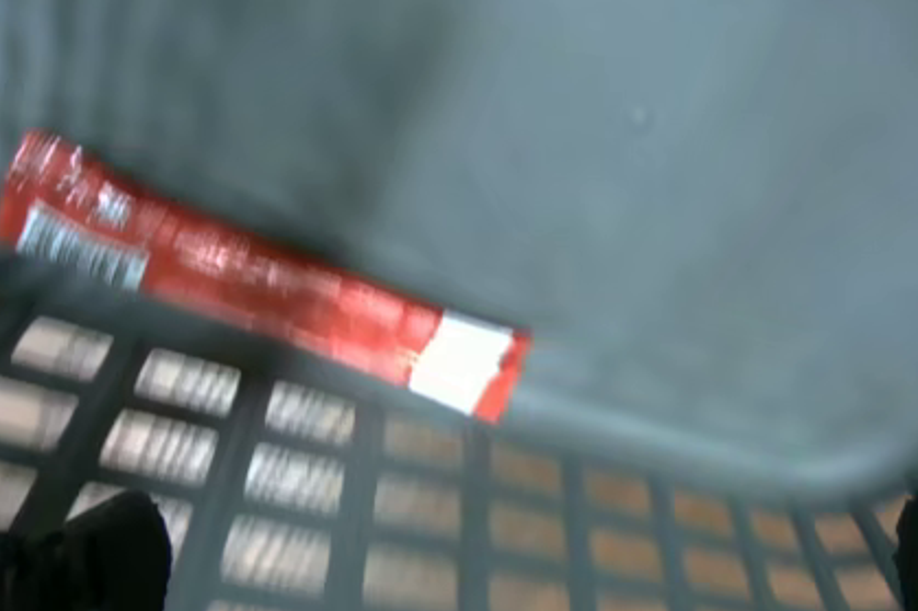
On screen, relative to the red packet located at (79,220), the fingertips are lower.
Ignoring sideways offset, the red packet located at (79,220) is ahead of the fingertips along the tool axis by 0.11 meters.
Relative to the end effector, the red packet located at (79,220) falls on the left.
